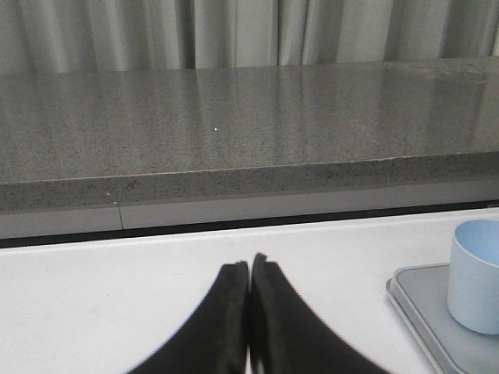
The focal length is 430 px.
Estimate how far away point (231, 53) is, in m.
1.116
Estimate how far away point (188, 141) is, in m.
0.654
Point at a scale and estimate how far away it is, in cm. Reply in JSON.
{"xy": [482, 369], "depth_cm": 35.5}
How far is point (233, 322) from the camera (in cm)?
8.8
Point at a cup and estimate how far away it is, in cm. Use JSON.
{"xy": [488, 269], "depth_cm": 34.6}
